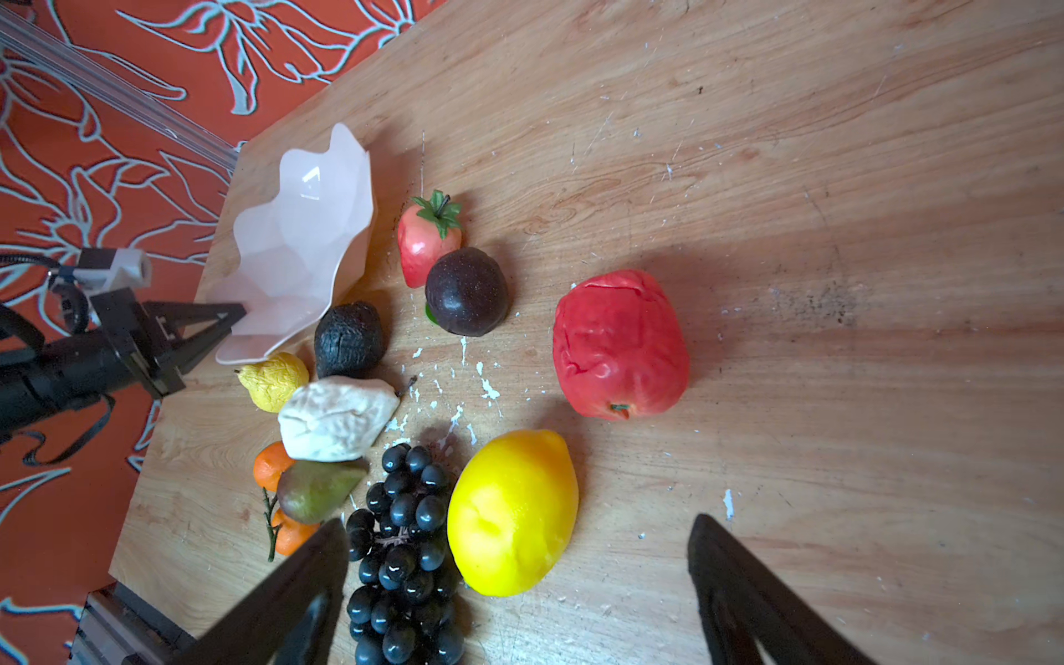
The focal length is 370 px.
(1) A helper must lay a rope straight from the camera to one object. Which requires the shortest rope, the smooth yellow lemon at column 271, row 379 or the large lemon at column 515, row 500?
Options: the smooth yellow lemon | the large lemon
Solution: the large lemon
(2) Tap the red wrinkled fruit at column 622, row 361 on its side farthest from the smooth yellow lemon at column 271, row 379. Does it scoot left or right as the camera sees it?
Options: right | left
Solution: left
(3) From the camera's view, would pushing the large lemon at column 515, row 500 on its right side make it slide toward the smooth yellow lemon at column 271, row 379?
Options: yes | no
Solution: yes
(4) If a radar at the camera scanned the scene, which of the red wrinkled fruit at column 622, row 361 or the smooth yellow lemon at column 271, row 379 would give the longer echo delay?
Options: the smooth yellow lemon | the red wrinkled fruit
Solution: the smooth yellow lemon
